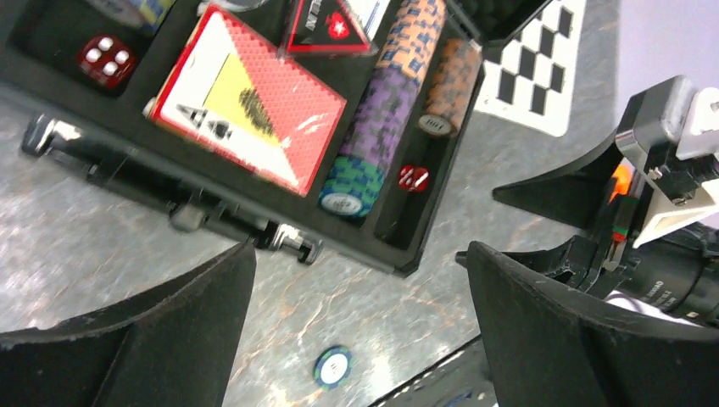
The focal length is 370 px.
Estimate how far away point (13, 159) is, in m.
0.195
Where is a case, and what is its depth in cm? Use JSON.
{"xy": [133, 158], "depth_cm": 17.2}
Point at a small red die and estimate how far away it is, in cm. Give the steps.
Position in the image: (106, 58)
Endpoints: (91, 76), (122, 43)
Apparent size = √((122 − 91)² + (76 − 43)²) = 45 px
Real size ≈ 2.1 cm
Distance from the camera = focal length × real size / apparent size = 370 × 2.1 / 45 = 17.3 cm
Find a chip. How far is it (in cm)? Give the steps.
Position in the image: (333, 366)
Endpoints: (317, 383), (348, 351)
Apparent size = √((348 − 317)² + (383 − 351)²) = 45 px
Real size ≈ 3.9 cm
Distance from the camera = focal length × real size / apparent size = 370 × 3.9 / 45 = 32.1 cm
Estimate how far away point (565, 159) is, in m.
0.535
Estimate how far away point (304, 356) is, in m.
0.316
